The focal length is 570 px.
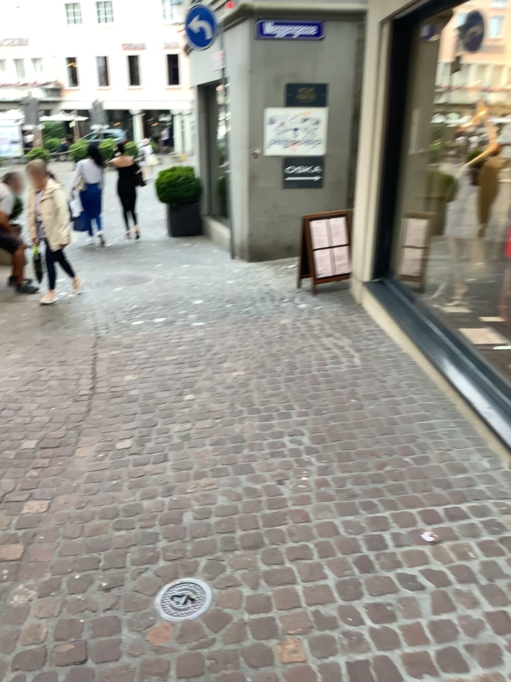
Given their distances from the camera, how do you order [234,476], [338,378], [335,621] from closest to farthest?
[335,621], [234,476], [338,378]

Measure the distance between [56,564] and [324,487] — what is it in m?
1.19

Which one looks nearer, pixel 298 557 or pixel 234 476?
pixel 298 557

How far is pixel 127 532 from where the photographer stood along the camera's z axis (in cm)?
237

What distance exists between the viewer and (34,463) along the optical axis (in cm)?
293

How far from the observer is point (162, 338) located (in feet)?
15.9

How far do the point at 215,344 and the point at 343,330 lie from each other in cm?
111

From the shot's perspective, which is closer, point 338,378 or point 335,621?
point 335,621

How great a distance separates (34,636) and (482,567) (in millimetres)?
1589

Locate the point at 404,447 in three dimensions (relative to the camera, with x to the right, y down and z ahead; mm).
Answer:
(780, 592, 2947)

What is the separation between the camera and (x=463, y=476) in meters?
2.68

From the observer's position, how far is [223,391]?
12.3 feet

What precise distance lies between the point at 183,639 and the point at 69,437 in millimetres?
1641

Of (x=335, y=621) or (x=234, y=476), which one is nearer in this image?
(x=335, y=621)

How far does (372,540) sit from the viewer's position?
226cm

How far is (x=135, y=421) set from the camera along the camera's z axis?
133 inches

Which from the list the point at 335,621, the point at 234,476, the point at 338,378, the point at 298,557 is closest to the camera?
the point at 335,621

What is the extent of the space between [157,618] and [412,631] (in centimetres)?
85

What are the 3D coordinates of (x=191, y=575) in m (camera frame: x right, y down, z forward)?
(-0.24, 0.91, 2.12)

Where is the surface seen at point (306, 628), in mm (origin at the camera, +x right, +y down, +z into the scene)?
(169, 968, 1860)

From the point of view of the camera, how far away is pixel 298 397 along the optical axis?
11.9 feet

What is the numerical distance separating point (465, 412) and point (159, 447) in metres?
1.75

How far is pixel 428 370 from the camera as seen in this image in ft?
12.6
